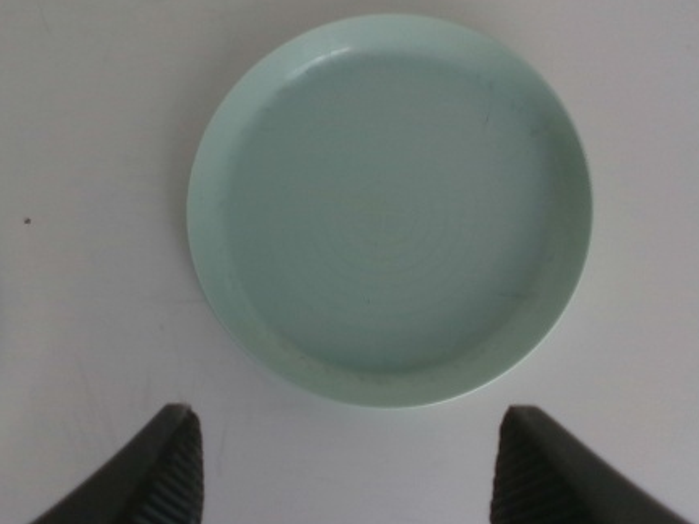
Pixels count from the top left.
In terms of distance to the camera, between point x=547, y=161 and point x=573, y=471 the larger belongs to point x=547, y=161.
